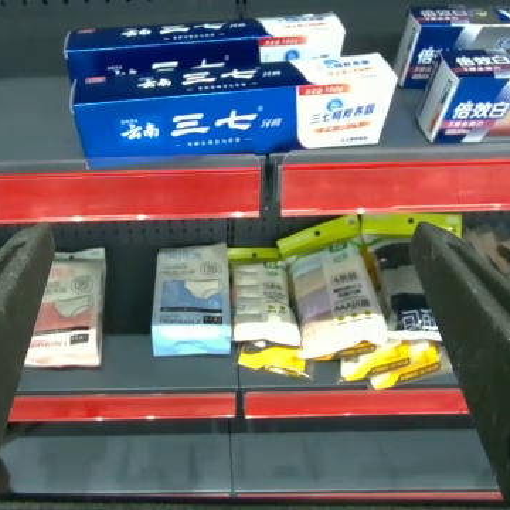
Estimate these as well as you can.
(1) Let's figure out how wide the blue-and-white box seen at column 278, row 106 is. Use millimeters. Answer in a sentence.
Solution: The blue-and-white box seen at column 278, row 106 is roughly 55 mm across.
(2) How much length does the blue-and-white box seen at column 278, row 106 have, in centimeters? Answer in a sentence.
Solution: From one end to the other, the blue-and-white box seen at column 278, row 106 is roughly 21 cm.
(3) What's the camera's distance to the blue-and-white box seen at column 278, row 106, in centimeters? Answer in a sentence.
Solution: The blue-and-white box seen at column 278, row 106 lies at roughly 31 cm from the camera.
